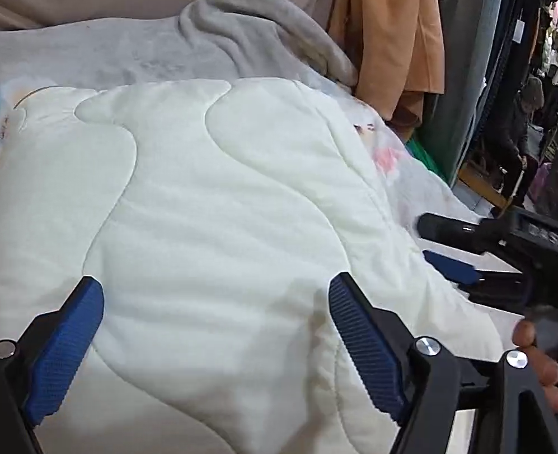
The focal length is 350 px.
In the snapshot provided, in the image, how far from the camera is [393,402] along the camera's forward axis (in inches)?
2.94

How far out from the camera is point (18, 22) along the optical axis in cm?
39.1

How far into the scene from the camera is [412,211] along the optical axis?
1.411 feet

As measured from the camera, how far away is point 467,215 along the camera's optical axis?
47.2 centimetres

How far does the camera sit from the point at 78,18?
0.464 meters

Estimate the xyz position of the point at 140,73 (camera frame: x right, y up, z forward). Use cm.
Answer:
(-19.5, 22.0, 43.3)

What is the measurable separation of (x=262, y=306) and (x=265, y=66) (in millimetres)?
502

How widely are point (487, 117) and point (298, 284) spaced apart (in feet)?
8.961

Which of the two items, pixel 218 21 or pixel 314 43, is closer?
pixel 218 21

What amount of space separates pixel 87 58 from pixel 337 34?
536 mm

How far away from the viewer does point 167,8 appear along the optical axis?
56.0 cm

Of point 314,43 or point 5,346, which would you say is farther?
point 314,43

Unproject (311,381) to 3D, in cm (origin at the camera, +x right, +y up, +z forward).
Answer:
(1.4, -5.8, 12.1)

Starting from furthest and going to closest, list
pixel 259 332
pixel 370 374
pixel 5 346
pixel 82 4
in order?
pixel 82 4 → pixel 259 332 → pixel 370 374 → pixel 5 346

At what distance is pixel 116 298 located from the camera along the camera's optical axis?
0.121 metres

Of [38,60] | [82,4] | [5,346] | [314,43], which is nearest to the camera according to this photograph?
[5,346]

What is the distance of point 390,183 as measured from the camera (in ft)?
1.526

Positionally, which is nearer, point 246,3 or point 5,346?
point 5,346

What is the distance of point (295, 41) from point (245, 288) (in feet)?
1.974

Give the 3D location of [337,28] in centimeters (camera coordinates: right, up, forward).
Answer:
(14.9, 43.3, 68.0)

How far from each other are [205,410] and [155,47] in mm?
550

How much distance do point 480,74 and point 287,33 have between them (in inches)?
19.07

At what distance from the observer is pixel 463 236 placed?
0.210 meters
